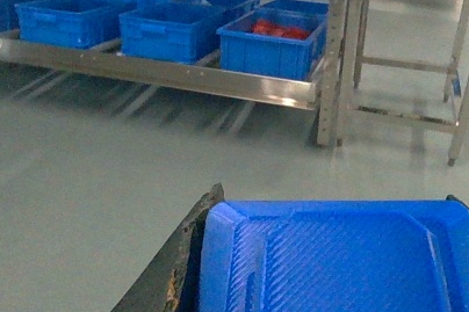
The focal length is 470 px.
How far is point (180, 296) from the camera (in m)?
0.068
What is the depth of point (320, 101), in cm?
188.4
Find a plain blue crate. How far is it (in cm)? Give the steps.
Location: (269, 56)
Edges: (220, 35), (321, 49)
Apparent size = sqrt((321 - 220)^2 + (49 - 35)^2) = 102 px
Real size: about 40.1 cm
Depth = focal length * real size / apparent size = 470 * 40.1 / 102 = 184.8 cm
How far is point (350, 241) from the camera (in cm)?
7.1
